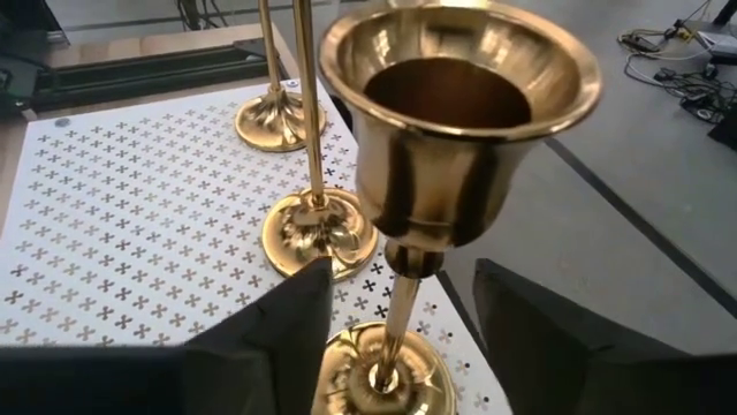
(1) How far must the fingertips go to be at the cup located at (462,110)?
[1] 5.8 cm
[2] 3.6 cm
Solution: 1
